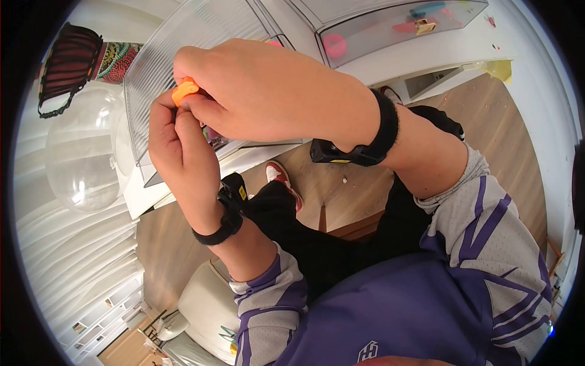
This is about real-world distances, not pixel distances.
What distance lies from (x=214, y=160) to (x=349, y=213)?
3.003 ft

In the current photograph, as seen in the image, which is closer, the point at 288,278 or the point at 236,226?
the point at 236,226

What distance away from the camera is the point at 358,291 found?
0.29m

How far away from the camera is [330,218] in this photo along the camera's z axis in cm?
103.8

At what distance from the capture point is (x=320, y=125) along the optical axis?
131 mm

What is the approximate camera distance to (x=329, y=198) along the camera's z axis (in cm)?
102.1

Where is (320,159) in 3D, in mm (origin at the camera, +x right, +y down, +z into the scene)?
(22, -31, 205)

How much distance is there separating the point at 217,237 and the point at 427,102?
3.673 feet

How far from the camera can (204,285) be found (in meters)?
0.82

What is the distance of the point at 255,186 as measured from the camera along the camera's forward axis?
1.11m

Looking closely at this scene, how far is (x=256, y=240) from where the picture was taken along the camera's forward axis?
0.30 m

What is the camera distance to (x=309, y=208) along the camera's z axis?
1.05 meters

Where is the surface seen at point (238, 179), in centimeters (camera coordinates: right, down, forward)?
(-9.4, -1.1, 27.1)

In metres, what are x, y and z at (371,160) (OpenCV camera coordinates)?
(0.067, -0.024, 0.167)

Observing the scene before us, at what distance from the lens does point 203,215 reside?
0.19m

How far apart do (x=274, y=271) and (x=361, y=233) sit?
0.34 meters

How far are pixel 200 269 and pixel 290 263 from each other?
84.5 cm

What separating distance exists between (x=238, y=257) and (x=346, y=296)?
7.98 inches

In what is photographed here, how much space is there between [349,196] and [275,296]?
2.527 ft
